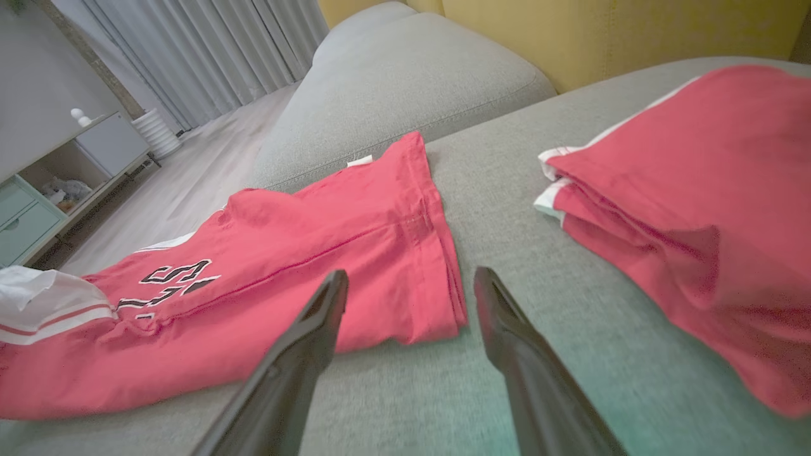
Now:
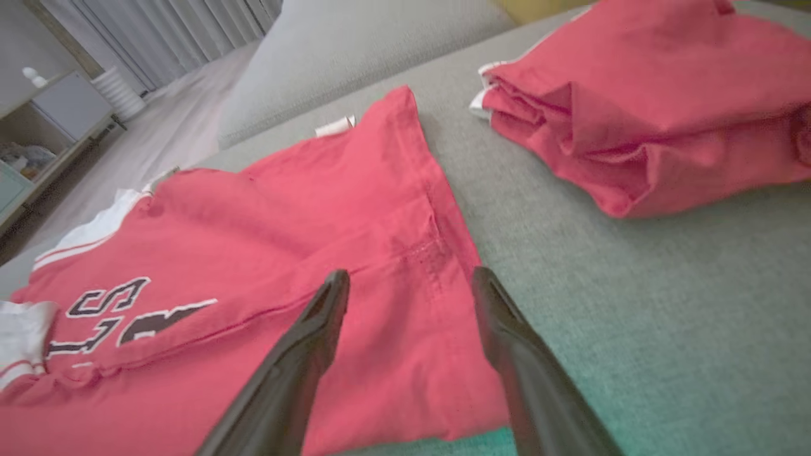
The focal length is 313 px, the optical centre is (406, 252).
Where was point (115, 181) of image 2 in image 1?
[146, 215]
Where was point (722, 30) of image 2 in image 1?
out of view
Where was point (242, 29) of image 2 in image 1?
[275, 76]
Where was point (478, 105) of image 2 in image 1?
[547, 204]
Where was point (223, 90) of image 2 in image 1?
[254, 132]
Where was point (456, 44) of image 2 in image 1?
[492, 104]
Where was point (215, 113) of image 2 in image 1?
[245, 155]
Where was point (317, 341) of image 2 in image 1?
on the gripper
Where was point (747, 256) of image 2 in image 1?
out of view
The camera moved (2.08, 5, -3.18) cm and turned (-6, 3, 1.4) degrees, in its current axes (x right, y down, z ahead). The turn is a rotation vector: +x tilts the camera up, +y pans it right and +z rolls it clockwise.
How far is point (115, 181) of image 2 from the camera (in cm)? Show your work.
Same point in image 1: (146, 215)
Lens distortion: too large to triangulate
Depth by eye: about 165.8 cm
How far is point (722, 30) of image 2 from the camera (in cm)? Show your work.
Same point in image 1: out of view, so can't triangulate
Depth by eye: about 16.3 cm
